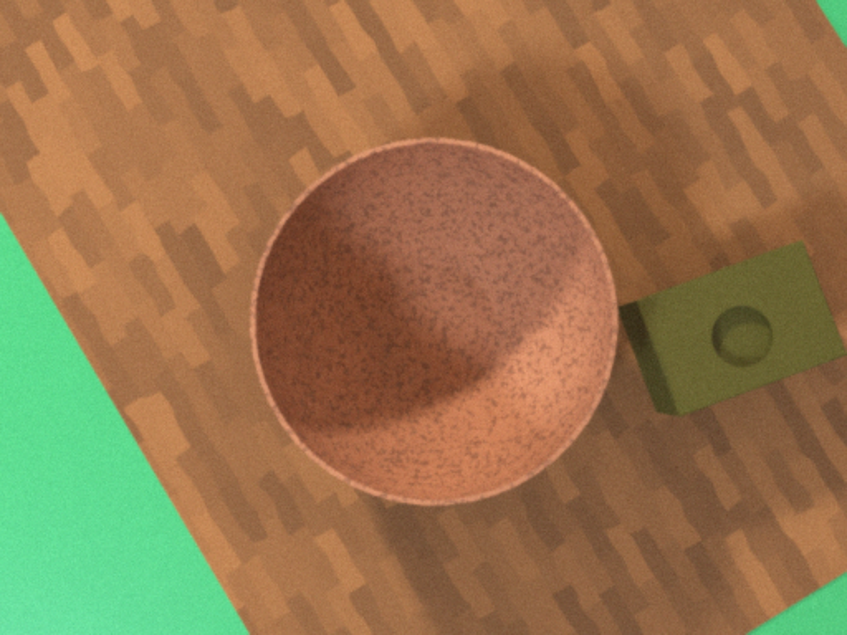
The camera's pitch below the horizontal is 87°.
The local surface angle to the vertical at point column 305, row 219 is 11°.
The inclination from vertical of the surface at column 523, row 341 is 47°.
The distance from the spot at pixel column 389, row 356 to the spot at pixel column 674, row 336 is 12.1cm.
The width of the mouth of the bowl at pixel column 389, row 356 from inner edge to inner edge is 13.2cm.
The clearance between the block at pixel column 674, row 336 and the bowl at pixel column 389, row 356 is 1.9cm.
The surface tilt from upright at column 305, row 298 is 34°.
